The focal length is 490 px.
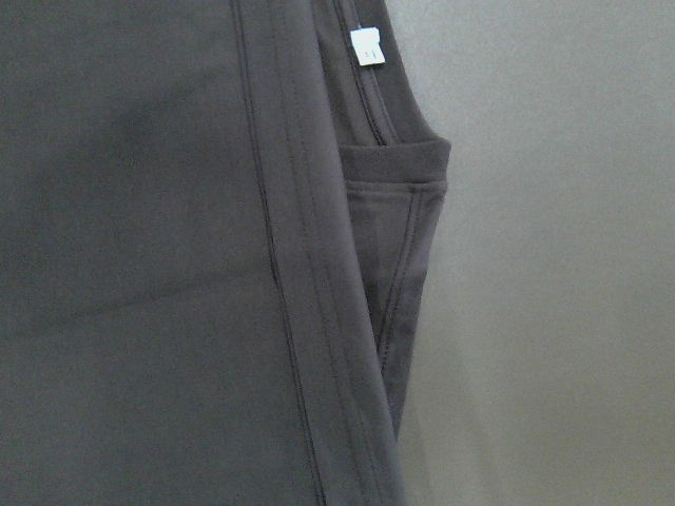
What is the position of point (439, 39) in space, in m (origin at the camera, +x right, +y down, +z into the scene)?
(0.048, -0.101, 0.232)

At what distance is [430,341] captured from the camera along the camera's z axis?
0.21 meters

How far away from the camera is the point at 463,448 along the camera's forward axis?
20.2 cm

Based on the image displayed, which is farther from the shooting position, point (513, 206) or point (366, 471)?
point (513, 206)

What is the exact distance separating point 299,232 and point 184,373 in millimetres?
76

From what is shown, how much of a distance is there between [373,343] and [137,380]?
9.8cm

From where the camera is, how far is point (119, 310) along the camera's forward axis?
204 mm

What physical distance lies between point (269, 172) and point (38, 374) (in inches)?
4.99

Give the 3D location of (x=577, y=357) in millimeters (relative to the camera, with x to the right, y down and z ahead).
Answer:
(103, 46, 211)

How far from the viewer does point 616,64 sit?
23.4 cm

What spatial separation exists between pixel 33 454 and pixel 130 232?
9.6 centimetres

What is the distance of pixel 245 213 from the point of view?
0.699ft

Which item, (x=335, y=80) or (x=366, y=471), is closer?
(x=366, y=471)

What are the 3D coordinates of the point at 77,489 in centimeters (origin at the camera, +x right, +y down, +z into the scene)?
(-10.3, 9.4, 19.2)

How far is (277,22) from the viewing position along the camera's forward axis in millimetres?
229

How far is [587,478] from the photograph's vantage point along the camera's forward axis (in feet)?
0.67

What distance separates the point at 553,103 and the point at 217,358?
19.1 centimetres

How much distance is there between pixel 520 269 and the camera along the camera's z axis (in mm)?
215

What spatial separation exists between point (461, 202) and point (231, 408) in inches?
5.22

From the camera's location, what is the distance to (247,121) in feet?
0.72
